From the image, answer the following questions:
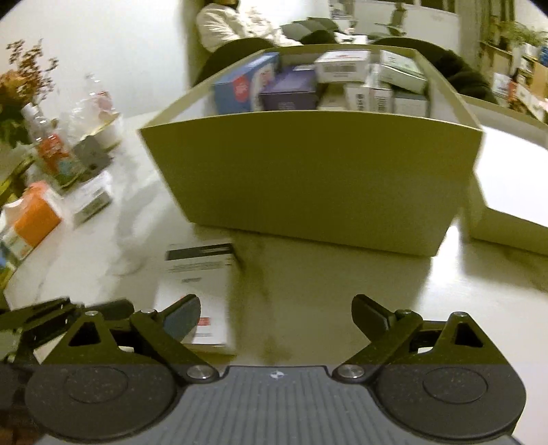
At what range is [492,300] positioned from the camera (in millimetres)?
147

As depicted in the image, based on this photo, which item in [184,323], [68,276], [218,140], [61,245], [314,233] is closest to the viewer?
[184,323]

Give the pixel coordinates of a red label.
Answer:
(203, 321)

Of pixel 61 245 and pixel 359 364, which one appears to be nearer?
pixel 359 364

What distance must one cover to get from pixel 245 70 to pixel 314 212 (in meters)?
0.216

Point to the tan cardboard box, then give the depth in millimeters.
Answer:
(308, 181), 161 millimeters

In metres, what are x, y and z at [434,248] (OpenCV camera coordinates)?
(0.120, 0.008, 0.169)

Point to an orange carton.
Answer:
[34, 215]

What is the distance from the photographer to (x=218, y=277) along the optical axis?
0.171m

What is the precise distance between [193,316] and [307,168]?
10.7 centimetres

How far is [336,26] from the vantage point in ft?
7.150

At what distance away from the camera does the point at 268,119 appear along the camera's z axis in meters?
0.133

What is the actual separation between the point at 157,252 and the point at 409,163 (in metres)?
0.231

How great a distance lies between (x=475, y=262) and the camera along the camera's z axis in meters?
0.171

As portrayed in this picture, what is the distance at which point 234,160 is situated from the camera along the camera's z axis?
6.50 inches

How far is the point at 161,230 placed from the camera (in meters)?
0.257

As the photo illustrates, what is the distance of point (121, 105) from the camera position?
69.8cm

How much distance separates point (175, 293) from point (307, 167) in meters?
0.123

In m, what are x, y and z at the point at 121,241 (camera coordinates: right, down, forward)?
(-0.180, 0.004, 0.259)

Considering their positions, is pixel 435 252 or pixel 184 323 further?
pixel 435 252
